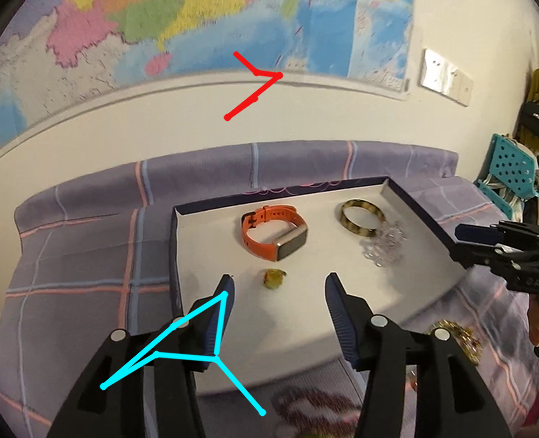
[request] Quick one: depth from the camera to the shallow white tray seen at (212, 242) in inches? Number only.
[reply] 8.9
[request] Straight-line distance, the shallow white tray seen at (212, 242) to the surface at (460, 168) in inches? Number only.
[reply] 30.0
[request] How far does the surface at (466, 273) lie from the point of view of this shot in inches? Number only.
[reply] 6.5
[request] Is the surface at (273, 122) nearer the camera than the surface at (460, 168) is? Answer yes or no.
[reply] Yes
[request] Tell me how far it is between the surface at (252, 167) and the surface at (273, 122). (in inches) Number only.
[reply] 3.0
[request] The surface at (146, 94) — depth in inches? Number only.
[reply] 9.0
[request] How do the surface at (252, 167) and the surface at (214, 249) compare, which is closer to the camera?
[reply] surface at (214, 249)
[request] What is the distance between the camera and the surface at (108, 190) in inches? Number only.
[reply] 10.4
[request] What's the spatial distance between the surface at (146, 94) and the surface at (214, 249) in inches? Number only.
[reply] 8.8
